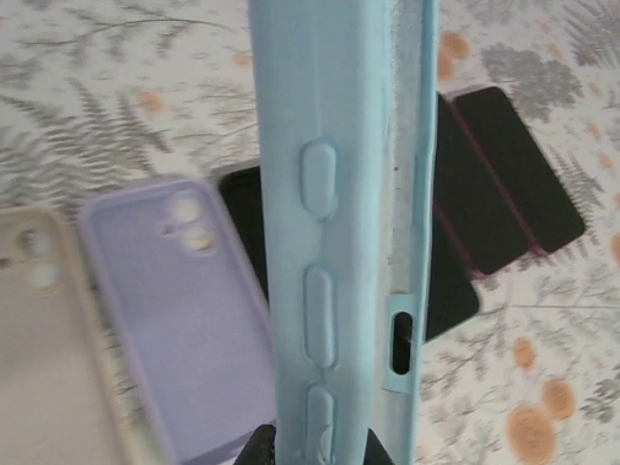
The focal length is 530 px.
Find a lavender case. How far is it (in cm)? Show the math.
Location: (183, 301)
Edges: (121, 345), (259, 293)
Span in pixels = √((259 - 121)² + (345 - 293)²) = 147 px
Real span ≈ 7.8 cm
Distance = focal length · real span / span in pixels = 530 · 7.8 / 147 = 28.1 cm
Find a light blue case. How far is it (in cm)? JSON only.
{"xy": [321, 10], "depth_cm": 4.5}
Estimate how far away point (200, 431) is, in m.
0.259
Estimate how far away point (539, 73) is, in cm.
51.2
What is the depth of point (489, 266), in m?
0.377
